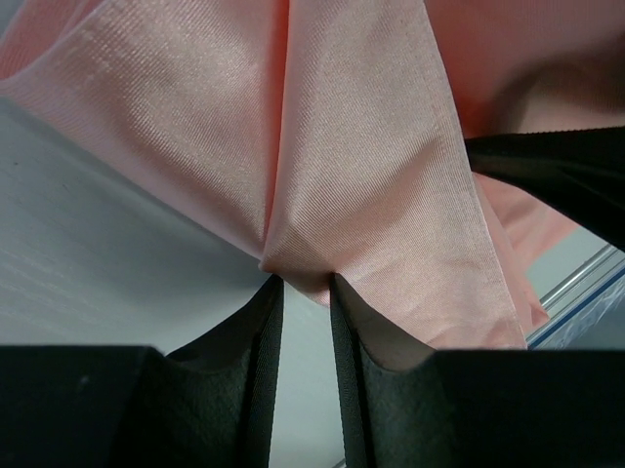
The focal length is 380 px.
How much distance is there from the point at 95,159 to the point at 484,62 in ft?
0.390

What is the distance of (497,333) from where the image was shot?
0.706 feet

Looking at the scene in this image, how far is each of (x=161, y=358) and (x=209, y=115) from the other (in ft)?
0.241

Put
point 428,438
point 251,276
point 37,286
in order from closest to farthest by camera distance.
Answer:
1. point 428,438
2. point 37,286
3. point 251,276

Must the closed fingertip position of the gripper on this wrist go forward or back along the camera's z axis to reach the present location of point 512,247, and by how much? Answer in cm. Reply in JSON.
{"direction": "forward", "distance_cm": 3.5}

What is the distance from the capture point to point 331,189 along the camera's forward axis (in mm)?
118

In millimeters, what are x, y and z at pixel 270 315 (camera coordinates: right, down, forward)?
(-11, 21, 102)

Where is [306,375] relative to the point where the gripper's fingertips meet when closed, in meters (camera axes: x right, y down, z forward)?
(0.000, 0.055, 0.052)

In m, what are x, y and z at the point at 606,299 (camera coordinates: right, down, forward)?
(0.287, 0.062, 0.371)

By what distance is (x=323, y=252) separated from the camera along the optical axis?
0.133 meters

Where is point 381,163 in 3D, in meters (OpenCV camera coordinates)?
(0.021, -0.023, 0.120)

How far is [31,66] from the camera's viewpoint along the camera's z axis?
75mm

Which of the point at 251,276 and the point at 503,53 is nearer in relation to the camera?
the point at 503,53

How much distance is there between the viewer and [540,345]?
35.0cm

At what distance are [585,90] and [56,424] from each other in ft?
0.486

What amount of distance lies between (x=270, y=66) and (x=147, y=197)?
51 mm

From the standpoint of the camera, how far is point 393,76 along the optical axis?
0.107m

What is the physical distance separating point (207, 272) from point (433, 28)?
10.6 centimetres

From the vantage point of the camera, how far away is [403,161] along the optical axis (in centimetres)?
12.3

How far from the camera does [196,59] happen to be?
8.7 cm

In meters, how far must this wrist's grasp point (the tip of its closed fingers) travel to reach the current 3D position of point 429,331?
0.087

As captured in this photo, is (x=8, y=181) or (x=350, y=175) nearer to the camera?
(x=8, y=181)

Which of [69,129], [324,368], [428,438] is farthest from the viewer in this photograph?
[324,368]

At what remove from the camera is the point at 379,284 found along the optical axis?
16.1 centimetres

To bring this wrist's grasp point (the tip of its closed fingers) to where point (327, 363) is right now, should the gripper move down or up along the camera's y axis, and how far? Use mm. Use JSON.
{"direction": "down", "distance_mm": 50}

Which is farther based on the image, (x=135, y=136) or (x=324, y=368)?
(x=324, y=368)

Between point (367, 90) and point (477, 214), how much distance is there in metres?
0.068
